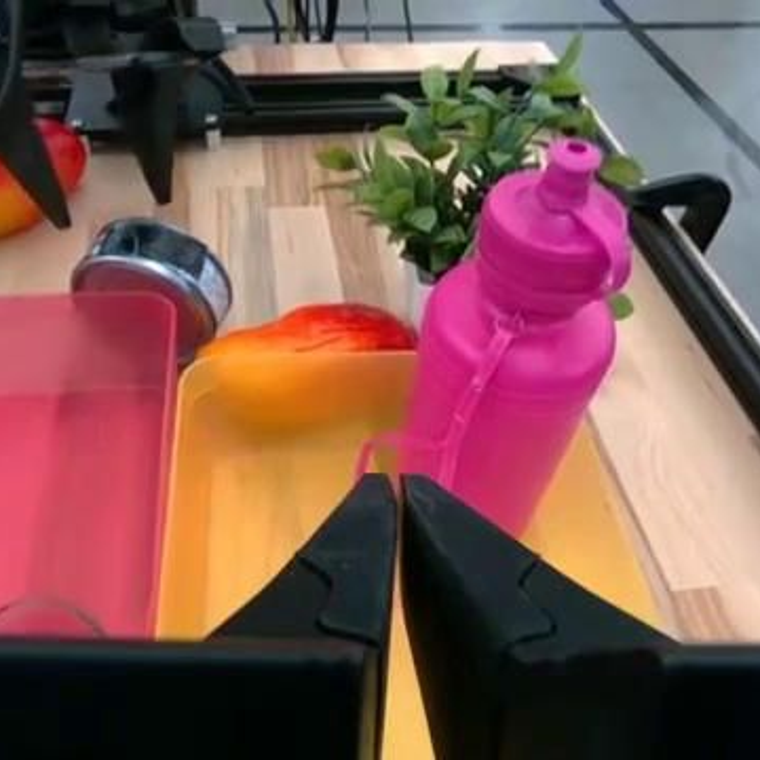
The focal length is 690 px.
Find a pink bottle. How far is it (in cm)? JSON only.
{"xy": [520, 362], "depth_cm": 24.3}
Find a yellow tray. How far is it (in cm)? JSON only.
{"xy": [267, 507], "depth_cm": 35.4}
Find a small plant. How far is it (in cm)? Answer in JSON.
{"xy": [446, 157], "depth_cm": 34.9}
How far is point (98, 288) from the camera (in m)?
0.364
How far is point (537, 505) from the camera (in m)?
0.325
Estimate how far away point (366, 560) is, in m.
0.073
